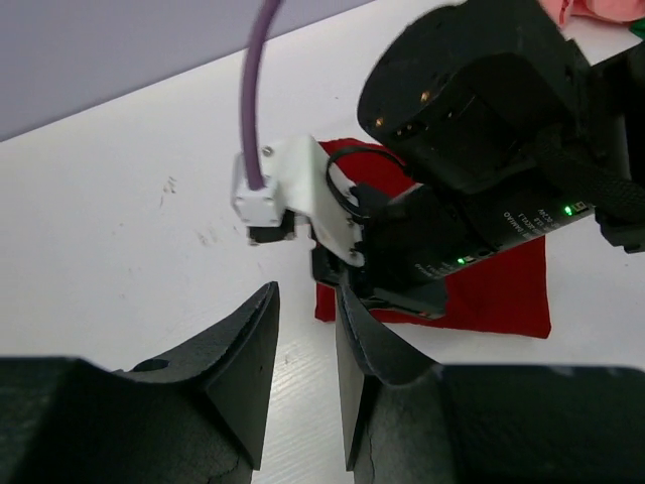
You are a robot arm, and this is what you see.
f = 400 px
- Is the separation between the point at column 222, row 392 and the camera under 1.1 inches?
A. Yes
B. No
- B
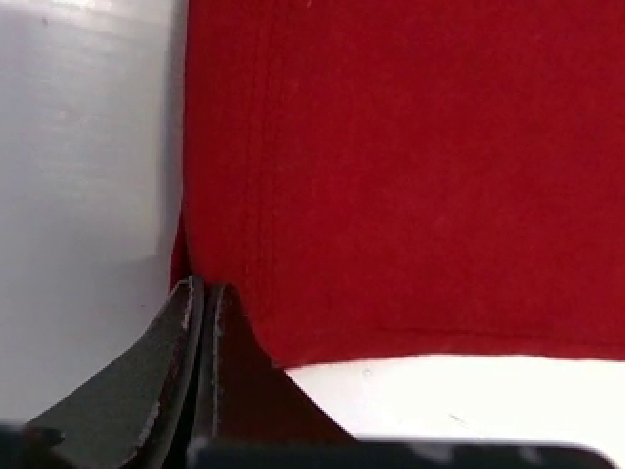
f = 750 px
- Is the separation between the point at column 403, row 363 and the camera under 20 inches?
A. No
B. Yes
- B
